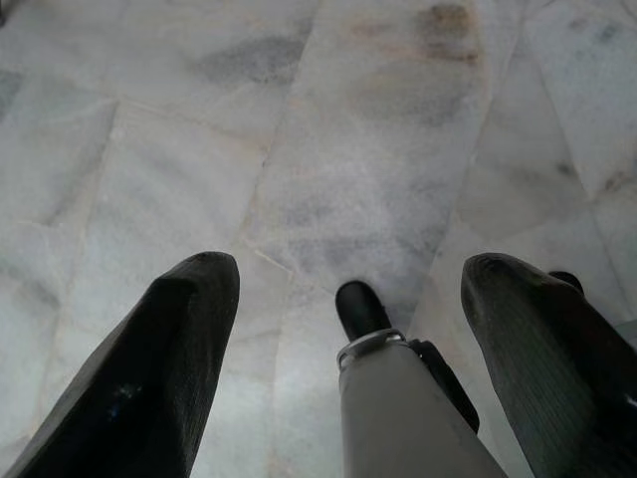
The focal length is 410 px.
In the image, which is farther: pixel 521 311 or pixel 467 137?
pixel 467 137

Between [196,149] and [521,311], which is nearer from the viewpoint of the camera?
[521,311]

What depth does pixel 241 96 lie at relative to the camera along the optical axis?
66.8cm

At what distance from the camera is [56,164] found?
0.695 metres

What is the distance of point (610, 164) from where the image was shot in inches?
24.93

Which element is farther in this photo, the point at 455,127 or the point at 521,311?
the point at 455,127

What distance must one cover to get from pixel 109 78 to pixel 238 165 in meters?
0.284

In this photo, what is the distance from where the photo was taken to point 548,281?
76 millimetres

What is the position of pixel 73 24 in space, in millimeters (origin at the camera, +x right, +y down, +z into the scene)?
(-451, -388, 726)

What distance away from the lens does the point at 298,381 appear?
0.641 meters

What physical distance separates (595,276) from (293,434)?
539 millimetres

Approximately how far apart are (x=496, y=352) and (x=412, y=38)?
68.2 cm

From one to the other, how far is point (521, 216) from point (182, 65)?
614 millimetres

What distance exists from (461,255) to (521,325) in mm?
591

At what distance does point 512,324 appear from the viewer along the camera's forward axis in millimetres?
76

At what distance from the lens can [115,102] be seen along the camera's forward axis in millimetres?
690

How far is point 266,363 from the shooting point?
2.117 feet

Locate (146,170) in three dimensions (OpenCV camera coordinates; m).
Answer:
(-0.295, -0.113, 0.676)

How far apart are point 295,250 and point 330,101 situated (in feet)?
0.827

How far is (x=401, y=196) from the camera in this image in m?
0.643

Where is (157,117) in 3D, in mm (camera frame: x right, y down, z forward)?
(-278, -205, 679)
